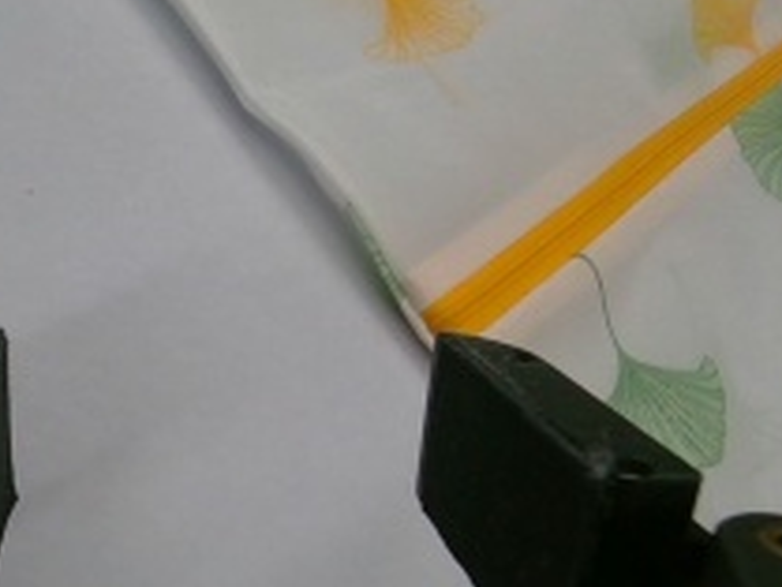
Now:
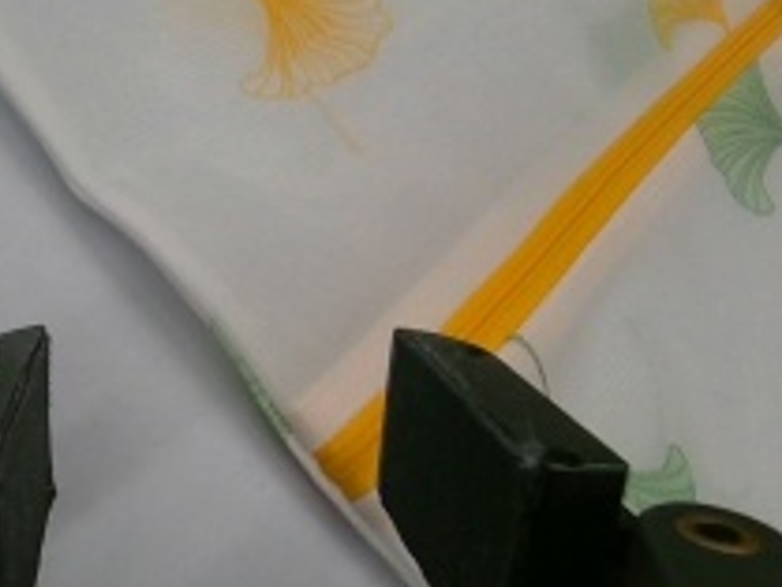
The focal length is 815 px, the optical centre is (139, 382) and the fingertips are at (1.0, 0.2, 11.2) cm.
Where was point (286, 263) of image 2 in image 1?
[402, 173]
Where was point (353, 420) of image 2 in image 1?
[456, 289]
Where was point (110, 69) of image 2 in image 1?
[267, 24]
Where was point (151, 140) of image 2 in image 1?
[298, 77]
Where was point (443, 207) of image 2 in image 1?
[524, 152]
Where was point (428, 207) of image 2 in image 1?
[512, 151]
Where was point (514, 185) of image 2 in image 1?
[581, 146]
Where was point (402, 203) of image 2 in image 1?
[492, 145]
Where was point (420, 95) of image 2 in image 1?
[507, 72]
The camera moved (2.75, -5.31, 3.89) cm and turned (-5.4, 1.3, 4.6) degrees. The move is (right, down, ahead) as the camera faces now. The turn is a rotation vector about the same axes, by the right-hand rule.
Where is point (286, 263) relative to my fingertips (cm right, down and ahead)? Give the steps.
Match in image 1: (402, 173)
Lens distortion: small
With the camera's turn undone = (402, 173) rotated by (5.4, -1.3, -4.6) degrees = (368, 70)
Disparity in y = 70 - 263 = -193 px
Pixels from centre = 70 - 382 = -312 px
Depth = (focal length * move down - pixels from centre * move ahead) / disparity = (815 * (-5.31) - (-312) * 3.89) / (-193) = (-4327.65 - (-1213.68)) / (-193) = -3113.97 / (-193) = 16.1 cm
Right of the camera = (x - centre x) * depth / focal length = (286 - 139) * 16.1 / 815 = 2.9 cm
Down from the camera = (y - centre y) * depth / focal length = (263 - 382) * 16.1 / 815 = -2.4 cm
Offset = (right, down, depth) - fingertips = (2.9, -2.4, 16.1) - (1.0, 0.2, 11.2) = (1.9, -2.6, 4.9) cm
Between the fingers? no
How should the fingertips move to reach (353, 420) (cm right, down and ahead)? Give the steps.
Match in image 1: (456, 289)
Lens distortion: small
With the camera's turn undone = (456, 289) rotated by (5.4, -1.3, -4.6) degrees = (428, 187)
Disparity in y = 187 - 420 = -233 px
Pixels from centre = 187 - 382 = -195 px
Depth = (focal length * move down - pixels from centre * move ahead) / disparity = (815 * (-5.31) - (-195) * 3.89) / (-233) = (-4327.65 - (-758.55)) / (-233) = -3569.1 / (-233) = 15.3 cm
Right of the camera = (x - centre x) * depth / focal length = (353 - 139) * 15.3 / 815 = 4.0 cm
Down from the camera = (y - centre y) * depth / focal length = (420 - 382) * 15.3 / 815 = 0.7 cm
Offset = (right, down, depth) - fingertips = (4.0, 0.7, 15.3) - (1.0, 0.2, 11.2) = (3.0, 0.5, 4.1) cm
Between the fingers? no
